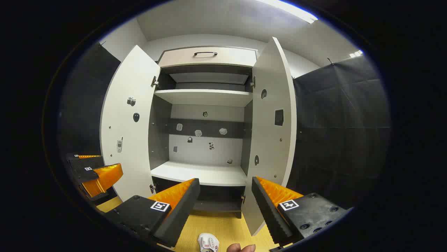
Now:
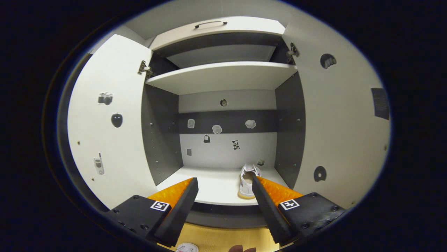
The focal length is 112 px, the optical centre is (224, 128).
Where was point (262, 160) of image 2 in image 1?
[231, 159]
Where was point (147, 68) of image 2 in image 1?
[156, 82]
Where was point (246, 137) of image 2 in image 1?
[219, 140]
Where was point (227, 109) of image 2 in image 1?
[207, 118]
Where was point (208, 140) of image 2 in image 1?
[191, 140]
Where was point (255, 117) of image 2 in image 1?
[227, 126]
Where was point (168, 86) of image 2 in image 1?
[167, 97]
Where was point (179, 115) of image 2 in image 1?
[170, 119]
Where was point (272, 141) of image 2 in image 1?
[239, 145]
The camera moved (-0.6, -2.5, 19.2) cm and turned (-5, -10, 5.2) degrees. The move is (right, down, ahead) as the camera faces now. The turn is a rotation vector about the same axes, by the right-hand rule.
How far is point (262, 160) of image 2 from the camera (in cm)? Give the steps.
In image 1: (231, 159)
Lens distortion: too large to triangulate
Estimated depth: about 52.4 cm
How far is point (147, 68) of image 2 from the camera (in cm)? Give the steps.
In image 1: (156, 82)
Lens distortion: too large to triangulate
Estimated depth: about 26.0 cm
